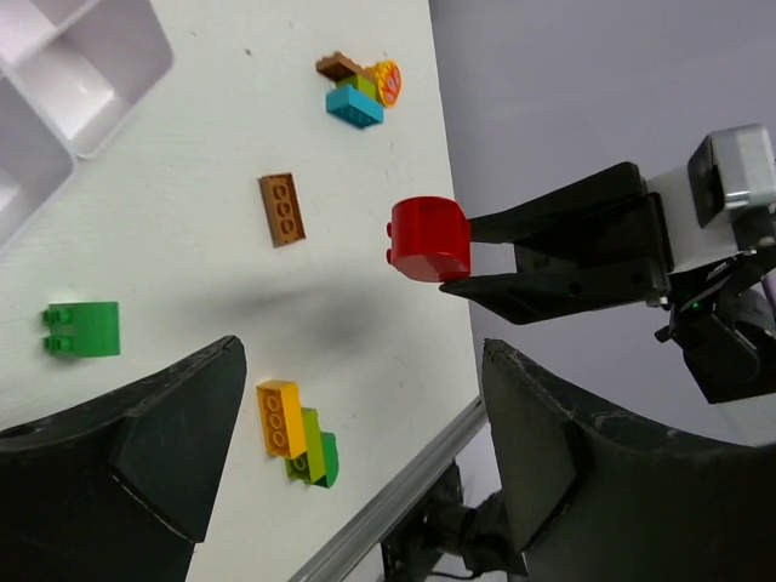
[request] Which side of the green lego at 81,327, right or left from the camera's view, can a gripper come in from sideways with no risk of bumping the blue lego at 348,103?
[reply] left
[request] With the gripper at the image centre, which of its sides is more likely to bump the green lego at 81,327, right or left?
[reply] left
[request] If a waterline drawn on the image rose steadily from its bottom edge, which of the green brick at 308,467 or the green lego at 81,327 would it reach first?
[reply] the green brick
